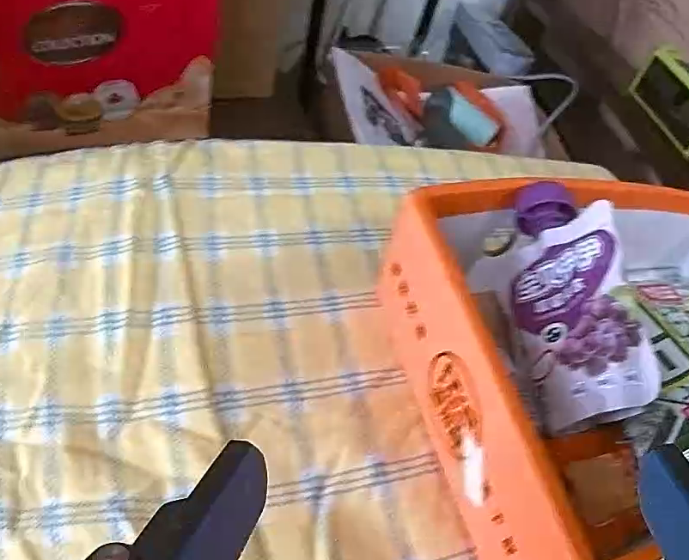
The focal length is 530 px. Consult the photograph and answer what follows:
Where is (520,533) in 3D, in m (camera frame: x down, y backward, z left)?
(0.088, -0.161, -0.058)

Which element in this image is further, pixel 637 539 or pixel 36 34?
pixel 36 34

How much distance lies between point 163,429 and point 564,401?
0.170 meters

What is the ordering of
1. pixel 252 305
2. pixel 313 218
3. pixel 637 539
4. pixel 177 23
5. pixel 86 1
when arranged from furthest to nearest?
pixel 177 23 → pixel 86 1 → pixel 313 218 → pixel 252 305 → pixel 637 539

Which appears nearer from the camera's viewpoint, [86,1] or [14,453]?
[14,453]

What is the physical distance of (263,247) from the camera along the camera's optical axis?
0.955 ft

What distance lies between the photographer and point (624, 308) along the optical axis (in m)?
0.199

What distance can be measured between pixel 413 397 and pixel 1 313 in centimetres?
21.6

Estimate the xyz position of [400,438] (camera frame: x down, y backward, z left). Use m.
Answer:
(0.071, -0.230, -0.024)

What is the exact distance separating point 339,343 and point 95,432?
0.408 ft

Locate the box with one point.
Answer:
(456,406)

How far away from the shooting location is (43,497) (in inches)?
7.17

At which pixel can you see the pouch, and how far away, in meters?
[570,318], 0.217 meters

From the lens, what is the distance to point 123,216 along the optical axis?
11.18 inches

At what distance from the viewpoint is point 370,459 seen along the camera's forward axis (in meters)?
0.221

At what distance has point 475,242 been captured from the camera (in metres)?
0.269

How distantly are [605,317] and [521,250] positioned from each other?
0.086 meters

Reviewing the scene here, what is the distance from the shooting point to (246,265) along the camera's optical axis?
28.1cm

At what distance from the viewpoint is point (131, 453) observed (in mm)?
204

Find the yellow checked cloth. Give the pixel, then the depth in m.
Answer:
(112, 310), 0.247 m
